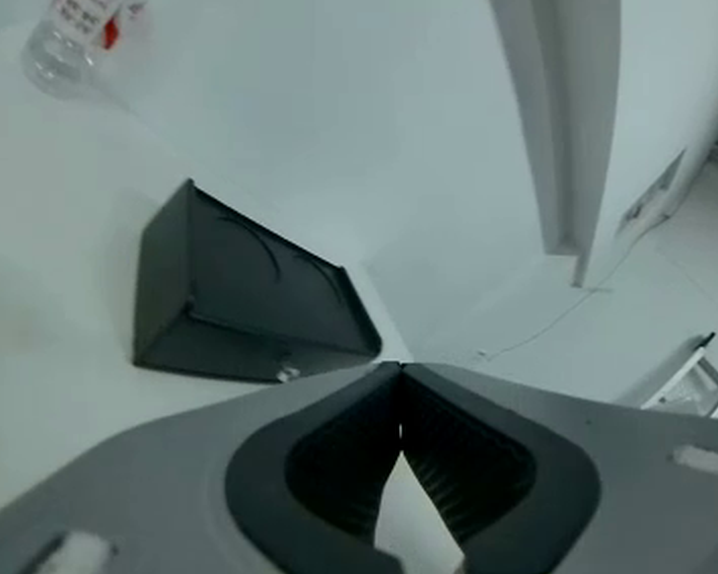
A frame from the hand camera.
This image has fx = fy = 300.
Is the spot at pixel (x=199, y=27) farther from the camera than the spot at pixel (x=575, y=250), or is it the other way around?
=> The spot at pixel (x=575, y=250)
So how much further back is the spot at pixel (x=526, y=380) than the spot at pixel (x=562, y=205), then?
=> 822 millimetres
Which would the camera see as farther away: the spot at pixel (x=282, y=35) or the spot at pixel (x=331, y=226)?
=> The spot at pixel (x=331, y=226)
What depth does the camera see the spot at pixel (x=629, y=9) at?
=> 254 millimetres
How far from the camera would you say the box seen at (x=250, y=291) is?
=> 248 millimetres
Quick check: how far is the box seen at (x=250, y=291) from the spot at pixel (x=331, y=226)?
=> 424 millimetres
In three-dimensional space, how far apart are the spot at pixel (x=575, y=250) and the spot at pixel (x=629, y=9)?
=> 1258 millimetres
